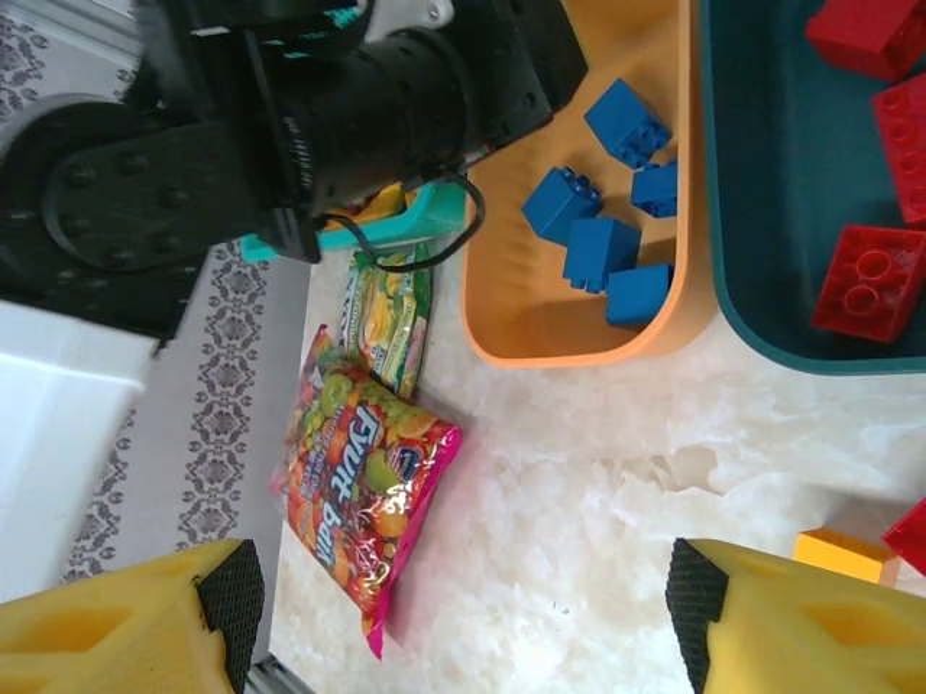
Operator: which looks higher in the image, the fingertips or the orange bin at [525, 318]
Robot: In the image, the orange bin at [525, 318] appears higher than the fingertips.
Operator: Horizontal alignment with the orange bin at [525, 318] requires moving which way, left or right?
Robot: Hmm, right.
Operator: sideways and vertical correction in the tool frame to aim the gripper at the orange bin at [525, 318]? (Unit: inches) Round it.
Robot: You'd move 2 in to the right and 3 in down.
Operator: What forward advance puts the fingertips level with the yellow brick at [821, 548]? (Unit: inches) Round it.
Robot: About 4 in.
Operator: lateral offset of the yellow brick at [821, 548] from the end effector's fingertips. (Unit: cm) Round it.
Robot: 15 cm to the right or so.
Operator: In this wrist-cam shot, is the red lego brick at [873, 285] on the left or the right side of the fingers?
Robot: Looks like right.
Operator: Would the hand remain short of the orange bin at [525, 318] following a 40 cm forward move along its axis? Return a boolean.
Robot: False
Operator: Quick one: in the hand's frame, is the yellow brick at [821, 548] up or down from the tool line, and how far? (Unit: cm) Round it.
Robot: It's 11 cm down.
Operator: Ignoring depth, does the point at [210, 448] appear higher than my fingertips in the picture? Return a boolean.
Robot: True.
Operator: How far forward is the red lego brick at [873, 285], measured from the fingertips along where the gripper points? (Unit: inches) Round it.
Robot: Estimated 7 in.
